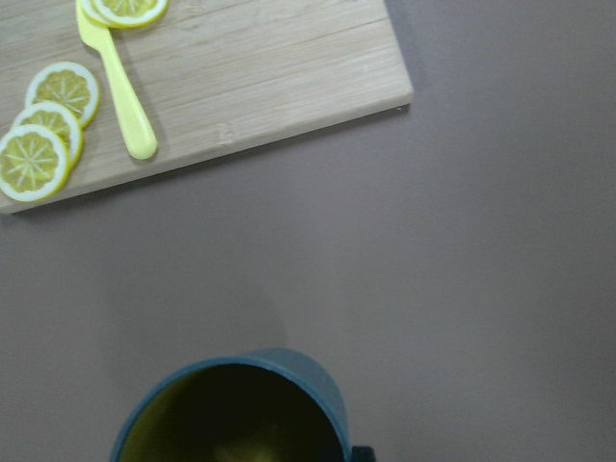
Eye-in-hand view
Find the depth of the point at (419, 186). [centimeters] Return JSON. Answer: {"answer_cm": 33.3}
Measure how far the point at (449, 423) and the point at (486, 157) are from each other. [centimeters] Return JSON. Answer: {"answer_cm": 19.3}
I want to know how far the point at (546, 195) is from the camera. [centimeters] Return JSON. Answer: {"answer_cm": 32.6}
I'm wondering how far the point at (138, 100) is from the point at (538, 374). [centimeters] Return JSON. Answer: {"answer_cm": 34.9}
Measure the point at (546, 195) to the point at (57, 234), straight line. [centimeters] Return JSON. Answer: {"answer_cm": 37.2}
